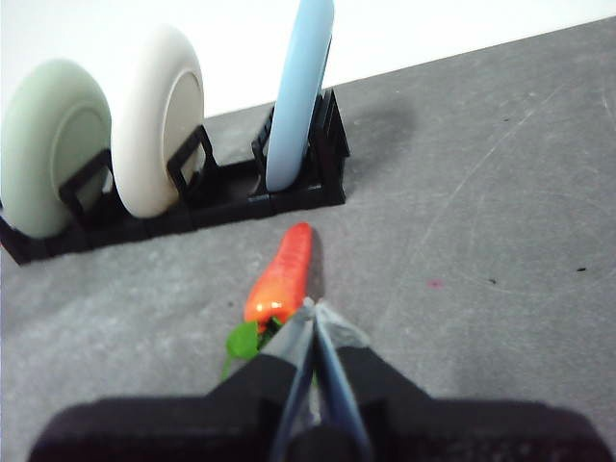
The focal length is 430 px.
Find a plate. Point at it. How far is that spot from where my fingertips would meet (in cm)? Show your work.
Where the fingertips would meet: at (315, 313), depth ≈ 13.4 cm
Plate: at (56, 125), depth ≈ 42.9 cm
Forward = object depth − fingertip depth = 42.9 − 13.4 = 29.5 cm
Right of the fingertips ≈ -25.5 cm
Down from the fingertips ≈ -12.9 cm
Straight-line distance = √(forward² + right² + down²) = √(29.5² + (-25.5)² + (-12.9)²) = 41.1 cm
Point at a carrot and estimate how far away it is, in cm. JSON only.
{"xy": [276, 295], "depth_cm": 28.6}
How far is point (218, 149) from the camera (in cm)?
65.2
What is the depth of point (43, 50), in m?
0.792
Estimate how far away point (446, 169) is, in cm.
42.1
